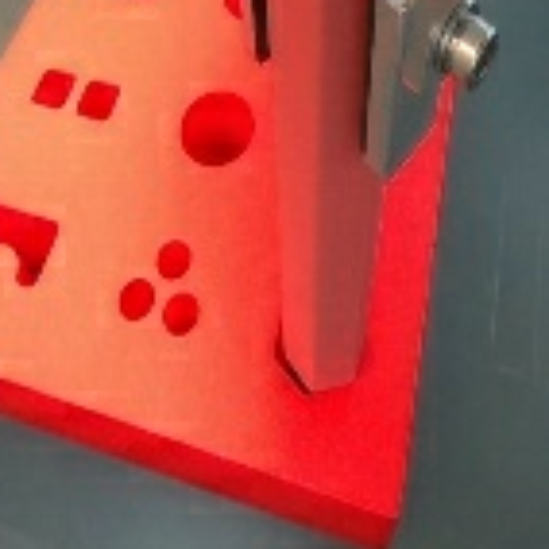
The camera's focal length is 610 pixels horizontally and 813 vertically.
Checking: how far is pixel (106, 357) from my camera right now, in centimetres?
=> 24.5
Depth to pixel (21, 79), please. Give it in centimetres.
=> 30.3
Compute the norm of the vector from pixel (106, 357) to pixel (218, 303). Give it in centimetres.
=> 4.7
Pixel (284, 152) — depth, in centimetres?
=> 15.3
